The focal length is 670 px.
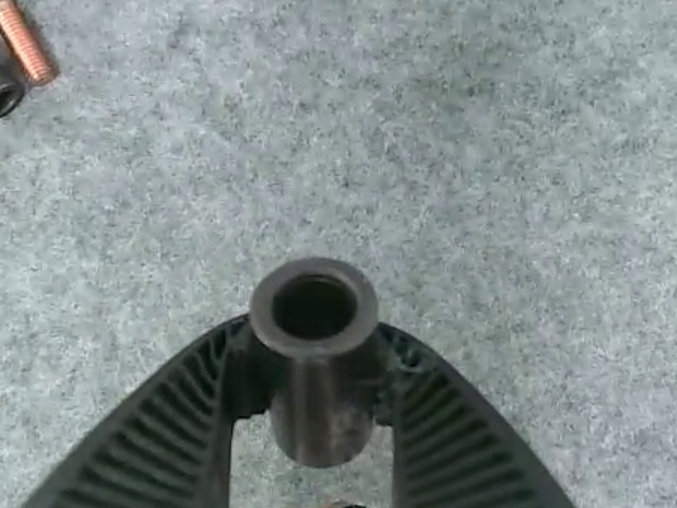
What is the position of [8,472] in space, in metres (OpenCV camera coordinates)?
(-0.117, 0.077, 0.248)

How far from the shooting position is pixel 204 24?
0.247m

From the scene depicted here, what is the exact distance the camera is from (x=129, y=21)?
247mm

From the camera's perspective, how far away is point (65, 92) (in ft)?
0.813

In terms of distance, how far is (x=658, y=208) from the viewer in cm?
24.8

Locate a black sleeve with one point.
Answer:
(317, 305)

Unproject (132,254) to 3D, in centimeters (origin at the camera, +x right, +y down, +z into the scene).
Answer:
(-7.4, 0.0, 24.8)

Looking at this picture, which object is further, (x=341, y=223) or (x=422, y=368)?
(x=341, y=223)

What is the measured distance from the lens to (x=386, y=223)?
0.248m

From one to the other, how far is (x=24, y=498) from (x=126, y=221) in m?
0.104

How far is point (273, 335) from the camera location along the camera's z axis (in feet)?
0.361

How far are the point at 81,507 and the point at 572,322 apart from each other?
0.201 m

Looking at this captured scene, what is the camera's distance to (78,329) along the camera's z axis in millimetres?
248

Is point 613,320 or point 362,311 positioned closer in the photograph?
point 362,311

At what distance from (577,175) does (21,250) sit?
0.204m

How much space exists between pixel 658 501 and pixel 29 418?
0.228m

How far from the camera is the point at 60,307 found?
24.8 cm
